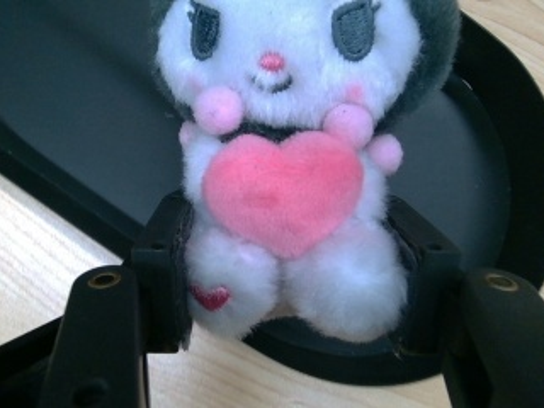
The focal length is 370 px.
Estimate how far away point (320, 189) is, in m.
0.063
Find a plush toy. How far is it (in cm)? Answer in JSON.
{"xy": [291, 75], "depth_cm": 6.2}
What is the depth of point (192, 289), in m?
0.078
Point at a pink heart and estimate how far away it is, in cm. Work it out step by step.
Pixel: (281, 189)
Edge pixels: (223, 151), (345, 217)
Apparent span = √((345 - 223)² + (217 - 151)²) = 139 px
Actual span ≈ 2.5 cm
Distance from the camera = focal length · actual span / apparent span = 370 · 2.5 / 139 = 6.7 cm
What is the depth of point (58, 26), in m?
0.171
